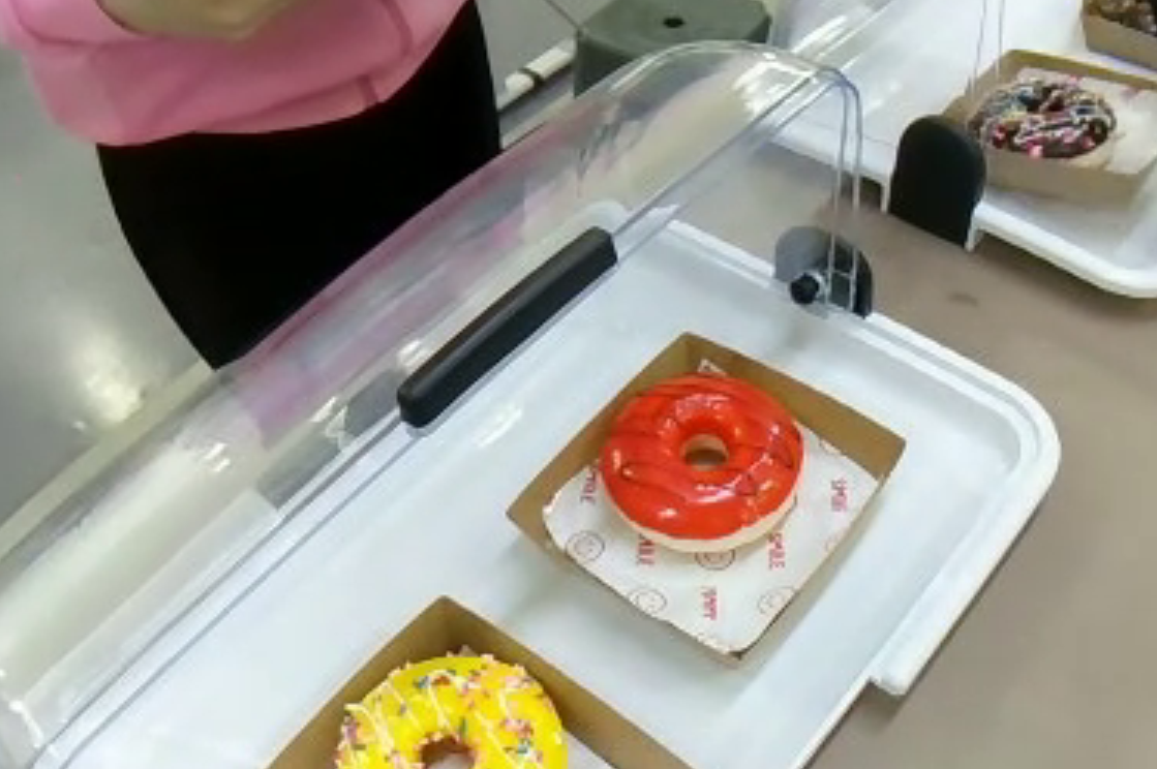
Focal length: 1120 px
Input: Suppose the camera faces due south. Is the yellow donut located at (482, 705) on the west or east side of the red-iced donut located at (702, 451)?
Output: east
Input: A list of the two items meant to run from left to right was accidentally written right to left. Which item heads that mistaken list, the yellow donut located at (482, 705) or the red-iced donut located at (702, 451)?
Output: the red-iced donut
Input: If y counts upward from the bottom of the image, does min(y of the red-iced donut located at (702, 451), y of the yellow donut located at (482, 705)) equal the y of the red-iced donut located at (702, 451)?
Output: no
